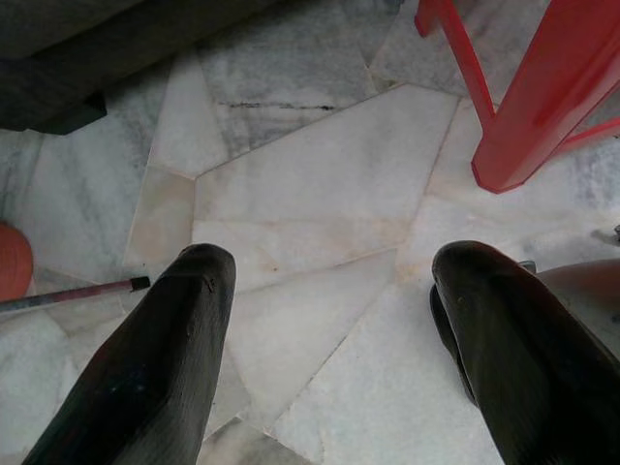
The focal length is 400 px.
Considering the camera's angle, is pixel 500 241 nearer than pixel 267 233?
Yes

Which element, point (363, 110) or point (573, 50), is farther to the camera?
point (363, 110)

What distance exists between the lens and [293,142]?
697mm

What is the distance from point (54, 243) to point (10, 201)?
0.16 m

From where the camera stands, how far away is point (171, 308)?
2.68 inches

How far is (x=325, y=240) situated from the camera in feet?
2.18

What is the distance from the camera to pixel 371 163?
0.66m

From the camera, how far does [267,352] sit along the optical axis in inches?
26.23

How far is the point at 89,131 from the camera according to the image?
81.6 cm

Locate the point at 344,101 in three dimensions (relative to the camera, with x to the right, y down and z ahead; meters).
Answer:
(0.051, -0.226, 0.681)

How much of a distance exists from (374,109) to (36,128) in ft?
2.15

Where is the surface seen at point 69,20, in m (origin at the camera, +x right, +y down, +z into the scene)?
(-0.324, -0.279, 0.517)

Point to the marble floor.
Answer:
[320, 203]

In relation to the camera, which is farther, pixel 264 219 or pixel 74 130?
pixel 74 130

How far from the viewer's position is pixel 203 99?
0.75 meters

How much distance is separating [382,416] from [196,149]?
1.858ft

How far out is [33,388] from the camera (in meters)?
0.78

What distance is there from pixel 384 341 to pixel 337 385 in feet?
0.34
